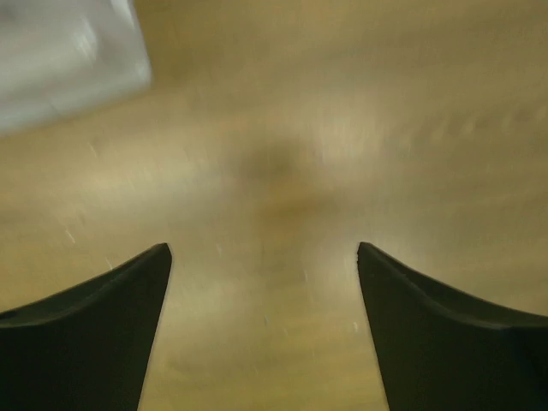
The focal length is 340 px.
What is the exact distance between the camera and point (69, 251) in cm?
27.1

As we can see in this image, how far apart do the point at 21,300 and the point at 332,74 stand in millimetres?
311

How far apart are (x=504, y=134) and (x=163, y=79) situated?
0.840 ft

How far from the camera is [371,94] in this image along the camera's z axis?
24.5 cm

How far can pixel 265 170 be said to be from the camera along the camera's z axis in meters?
0.255

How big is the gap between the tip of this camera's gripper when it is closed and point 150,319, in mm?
53

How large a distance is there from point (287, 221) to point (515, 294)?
0.605 feet

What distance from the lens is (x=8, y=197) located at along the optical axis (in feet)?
0.881

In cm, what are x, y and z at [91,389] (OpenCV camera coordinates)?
(-4.8, 4.7, 8.6)

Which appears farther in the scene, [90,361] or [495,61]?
[495,61]

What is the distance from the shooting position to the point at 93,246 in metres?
0.270

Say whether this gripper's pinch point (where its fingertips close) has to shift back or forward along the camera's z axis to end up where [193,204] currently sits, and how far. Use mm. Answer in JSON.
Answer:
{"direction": "forward", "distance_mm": 112}

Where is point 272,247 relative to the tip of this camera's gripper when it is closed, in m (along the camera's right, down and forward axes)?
(0.003, 0.012, 0.113)

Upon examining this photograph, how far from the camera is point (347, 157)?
251 mm

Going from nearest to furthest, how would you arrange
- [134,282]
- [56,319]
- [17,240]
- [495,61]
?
[56,319] < [134,282] < [495,61] < [17,240]

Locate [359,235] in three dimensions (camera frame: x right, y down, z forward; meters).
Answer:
(0.063, 0.022, 0.257)

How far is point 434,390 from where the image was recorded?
0.256 ft

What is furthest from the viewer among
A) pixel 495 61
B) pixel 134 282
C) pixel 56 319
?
pixel 495 61

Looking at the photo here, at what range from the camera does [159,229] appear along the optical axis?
10.44 inches

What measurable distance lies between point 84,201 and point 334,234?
0.199 meters

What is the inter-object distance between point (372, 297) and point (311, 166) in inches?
5.60

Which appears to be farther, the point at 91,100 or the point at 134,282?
the point at 91,100

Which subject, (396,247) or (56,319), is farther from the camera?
(396,247)

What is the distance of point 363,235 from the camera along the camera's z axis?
0.257 meters

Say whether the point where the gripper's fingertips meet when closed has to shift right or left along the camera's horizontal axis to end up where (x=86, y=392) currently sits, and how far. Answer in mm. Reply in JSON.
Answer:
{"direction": "left", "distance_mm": 42}

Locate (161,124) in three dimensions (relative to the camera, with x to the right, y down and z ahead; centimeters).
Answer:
(-8.8, -6.3, 25.5)

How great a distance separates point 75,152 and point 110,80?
0.063 m
